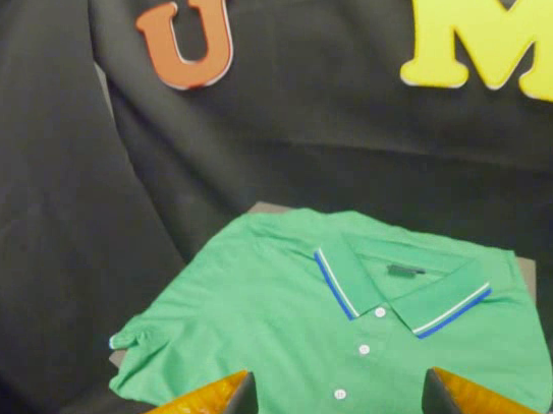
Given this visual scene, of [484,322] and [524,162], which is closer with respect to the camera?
[484,322]

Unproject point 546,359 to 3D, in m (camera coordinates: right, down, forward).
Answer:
(0.206, 0.133, 0.162)

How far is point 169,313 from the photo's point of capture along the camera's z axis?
286 mm

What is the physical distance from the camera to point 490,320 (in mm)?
211

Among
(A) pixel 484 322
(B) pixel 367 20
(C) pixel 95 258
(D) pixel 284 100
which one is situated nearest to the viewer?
(A) pixel 484 322

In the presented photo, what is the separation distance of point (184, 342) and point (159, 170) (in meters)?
0.84

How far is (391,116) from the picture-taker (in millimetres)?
573

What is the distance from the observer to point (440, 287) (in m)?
0.25

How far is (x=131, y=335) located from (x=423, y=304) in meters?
0.26

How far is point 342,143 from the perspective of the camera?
66.1 cm

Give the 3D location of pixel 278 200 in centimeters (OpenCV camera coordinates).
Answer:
(0.5, -1.8, 84.4)

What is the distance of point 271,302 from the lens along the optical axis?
0.927ft

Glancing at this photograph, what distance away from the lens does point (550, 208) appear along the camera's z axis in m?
0.51

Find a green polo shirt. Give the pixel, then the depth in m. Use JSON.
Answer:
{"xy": [307, 335], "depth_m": 0.246}

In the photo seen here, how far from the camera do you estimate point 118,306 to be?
0.96 metres

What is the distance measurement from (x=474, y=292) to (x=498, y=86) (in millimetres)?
431

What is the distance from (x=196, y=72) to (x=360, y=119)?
1.361 feet

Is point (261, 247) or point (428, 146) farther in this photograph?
point (428, 146)
